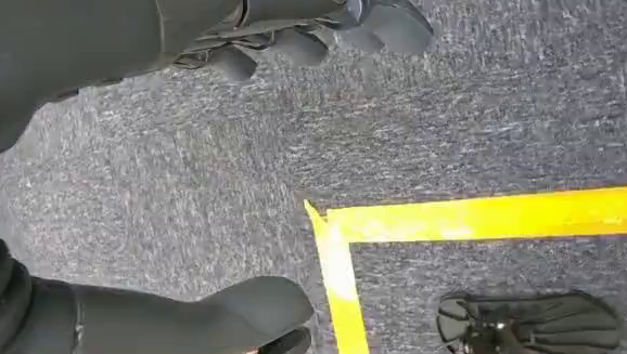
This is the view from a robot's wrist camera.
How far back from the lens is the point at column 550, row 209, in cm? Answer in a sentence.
Relative to the camera, the point at column 550, row 209 sits at a depth of 61.4cm.

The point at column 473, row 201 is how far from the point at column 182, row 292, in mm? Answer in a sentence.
Measured point to point, the point at column 182, row 292 and the point at column 473, row 201 are 683mm apart.

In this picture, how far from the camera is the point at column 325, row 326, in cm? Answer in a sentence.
The point at column 325, row 326 has a depth from the camera of 85.5cm.

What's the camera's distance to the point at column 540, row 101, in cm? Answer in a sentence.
The range from the camera to the point at column 540, row 101 is 58.8cm.

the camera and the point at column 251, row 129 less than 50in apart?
yes

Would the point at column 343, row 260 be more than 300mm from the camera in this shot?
yes

